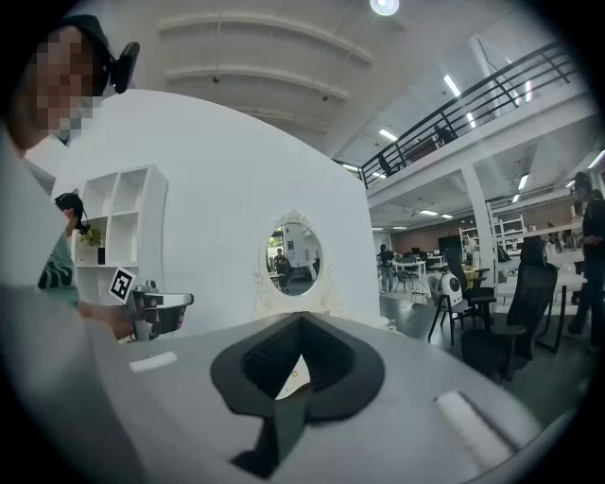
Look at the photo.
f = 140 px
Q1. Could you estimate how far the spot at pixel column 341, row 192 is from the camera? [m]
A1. 1.335 m.

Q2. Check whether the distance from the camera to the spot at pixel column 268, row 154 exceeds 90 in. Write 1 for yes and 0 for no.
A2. 0

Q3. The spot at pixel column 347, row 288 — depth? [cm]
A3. 119.4 cm.

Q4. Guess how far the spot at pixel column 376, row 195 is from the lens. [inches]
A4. 125.9 in.

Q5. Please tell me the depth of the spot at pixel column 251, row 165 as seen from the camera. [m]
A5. 1.019 m.

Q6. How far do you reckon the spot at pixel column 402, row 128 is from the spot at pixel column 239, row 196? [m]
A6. 6.678 m.

